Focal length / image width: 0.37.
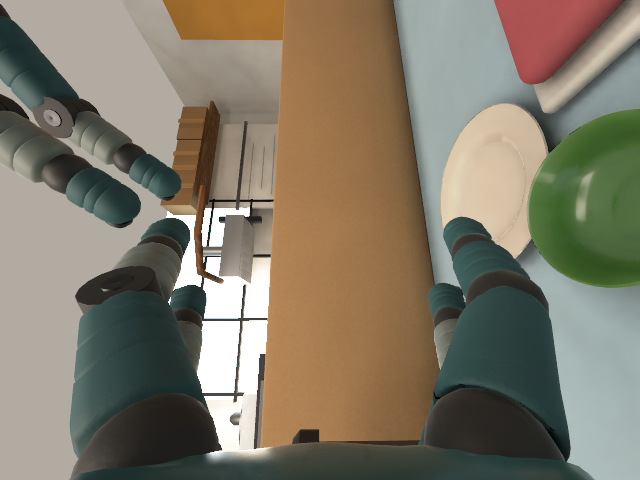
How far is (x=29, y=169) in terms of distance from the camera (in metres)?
0.092

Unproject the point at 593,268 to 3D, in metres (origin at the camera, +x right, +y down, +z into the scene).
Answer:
(0.171, 0.018, 0.161)

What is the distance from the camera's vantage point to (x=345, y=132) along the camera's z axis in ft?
1.724

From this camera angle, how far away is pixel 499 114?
260 mm

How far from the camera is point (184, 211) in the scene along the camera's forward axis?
10.280ft

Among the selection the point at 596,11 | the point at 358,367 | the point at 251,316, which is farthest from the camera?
the point at 251,316

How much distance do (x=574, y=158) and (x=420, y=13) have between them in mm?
496

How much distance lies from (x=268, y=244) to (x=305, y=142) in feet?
9.649

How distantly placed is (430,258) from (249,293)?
2.995 metres

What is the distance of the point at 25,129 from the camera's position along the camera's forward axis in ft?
0.301

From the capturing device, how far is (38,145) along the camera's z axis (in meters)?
0.092

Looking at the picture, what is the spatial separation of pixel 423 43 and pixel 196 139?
3.432 m

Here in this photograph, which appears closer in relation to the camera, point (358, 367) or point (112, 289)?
point (112, 289)

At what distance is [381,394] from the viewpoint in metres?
0.378

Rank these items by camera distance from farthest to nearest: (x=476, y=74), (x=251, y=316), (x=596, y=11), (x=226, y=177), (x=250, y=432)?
(x=226, y=177), (x=251, y=316), (x=250, y=432), (x=476, y=74), (x=596, y=11)

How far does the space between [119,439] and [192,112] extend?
13.496 feet

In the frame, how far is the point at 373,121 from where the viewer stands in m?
0.535

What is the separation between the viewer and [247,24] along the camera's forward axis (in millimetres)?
2715

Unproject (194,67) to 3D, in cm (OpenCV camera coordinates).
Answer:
(-161.9, -222.5, 331.5)

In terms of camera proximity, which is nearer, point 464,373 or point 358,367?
point 464,373

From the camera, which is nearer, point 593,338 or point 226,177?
point 593,338

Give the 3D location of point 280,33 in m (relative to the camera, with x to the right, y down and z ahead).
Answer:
(-0.431, -2.251, 2.801)

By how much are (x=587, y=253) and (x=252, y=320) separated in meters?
3.042
